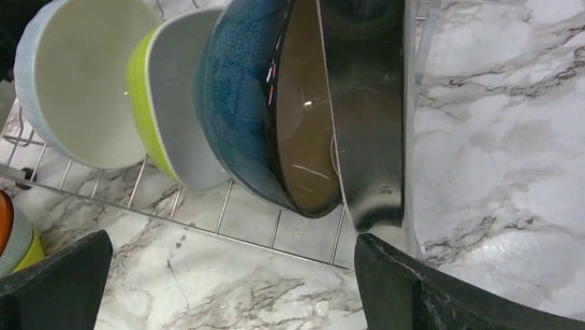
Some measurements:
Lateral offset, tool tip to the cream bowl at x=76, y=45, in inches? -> left 3.9
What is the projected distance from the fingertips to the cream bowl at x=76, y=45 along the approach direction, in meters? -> 0.159
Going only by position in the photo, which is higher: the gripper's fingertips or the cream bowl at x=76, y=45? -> the cream bowl at x=76, y=45
